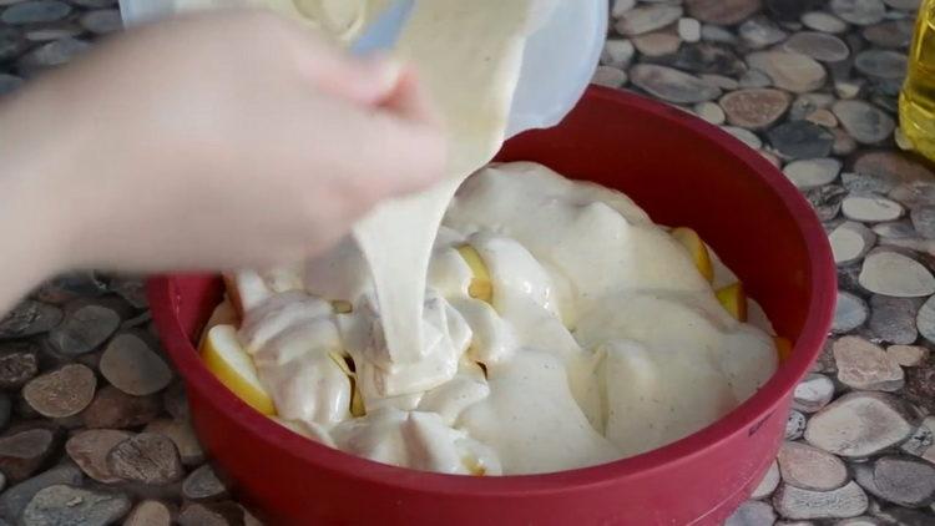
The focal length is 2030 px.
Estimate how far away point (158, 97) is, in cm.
57.9
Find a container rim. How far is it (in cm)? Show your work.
Location: (581, 475)
Edge pixels: (247, 430), (835, 296)
Apparent span = √((835 − 247)² + (430 − 296)²) = 603 px
Real span ≈ 22.5 cm
Depth = focal length × real span / apparent span = 2030 × 22.5 / 603 = 75.7 cm
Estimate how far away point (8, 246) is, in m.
0.578
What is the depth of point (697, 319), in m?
0.857
